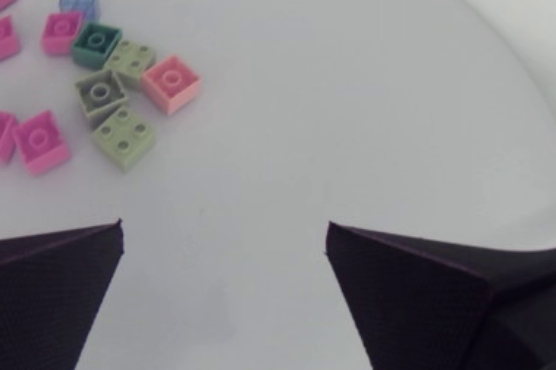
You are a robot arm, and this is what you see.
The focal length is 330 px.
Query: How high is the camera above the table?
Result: 214 mm.
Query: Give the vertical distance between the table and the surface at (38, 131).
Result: 19 mm.
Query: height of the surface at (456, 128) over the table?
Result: 0 mm.
